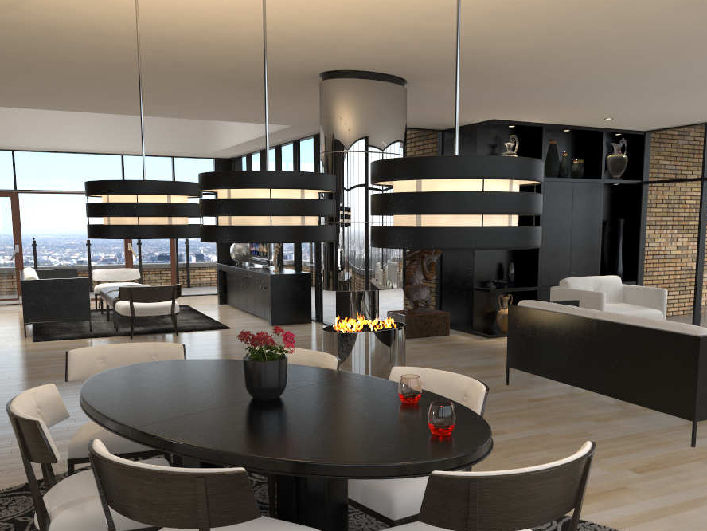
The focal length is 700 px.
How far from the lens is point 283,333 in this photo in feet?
9.58

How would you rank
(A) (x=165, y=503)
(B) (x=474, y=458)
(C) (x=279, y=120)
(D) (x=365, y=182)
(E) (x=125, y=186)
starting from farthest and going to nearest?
(C) (x=279, y=120) → (D) (x=365, y=182) → (E) (x=125, y=186) → (B) (x=474, y=458) → (A) (x=165, y=503)

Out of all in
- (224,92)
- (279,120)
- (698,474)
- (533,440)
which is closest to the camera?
(698,474)

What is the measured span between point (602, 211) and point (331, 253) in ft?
16.6

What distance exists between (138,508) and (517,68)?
493 centimetres

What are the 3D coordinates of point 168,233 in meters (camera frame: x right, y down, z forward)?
(-0.84, -0.14, 3.24)

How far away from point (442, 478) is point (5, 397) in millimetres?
5278

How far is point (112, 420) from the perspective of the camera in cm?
259

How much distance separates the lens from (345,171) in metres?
6.03

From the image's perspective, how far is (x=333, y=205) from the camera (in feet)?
9.13

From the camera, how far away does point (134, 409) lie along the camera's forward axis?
8.98 ft

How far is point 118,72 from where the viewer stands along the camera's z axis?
20.1 ft

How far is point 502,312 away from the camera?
9.15 m

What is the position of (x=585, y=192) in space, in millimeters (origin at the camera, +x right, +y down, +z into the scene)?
(3125, -977, 9473)

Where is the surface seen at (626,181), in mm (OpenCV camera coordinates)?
(3787, -1163, 9766)

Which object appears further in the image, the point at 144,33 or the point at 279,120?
the point at 279,120

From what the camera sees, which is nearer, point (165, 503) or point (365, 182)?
point (165, 503)

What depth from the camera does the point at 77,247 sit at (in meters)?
15.0

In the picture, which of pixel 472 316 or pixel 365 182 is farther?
pixel 472 316

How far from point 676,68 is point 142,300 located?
6.57 m

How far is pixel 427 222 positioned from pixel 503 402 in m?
4.04

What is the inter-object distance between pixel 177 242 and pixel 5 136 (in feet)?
11.3

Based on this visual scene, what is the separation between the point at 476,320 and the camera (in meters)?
9.26
